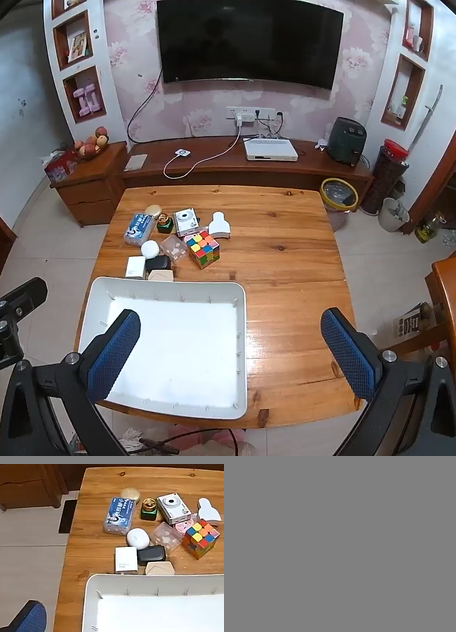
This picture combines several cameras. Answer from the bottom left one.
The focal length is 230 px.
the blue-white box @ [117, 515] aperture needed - 6 cm
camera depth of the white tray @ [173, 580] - 39 cm
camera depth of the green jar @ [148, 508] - 52 cm
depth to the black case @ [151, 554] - 47 cm
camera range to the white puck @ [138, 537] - 49 cm
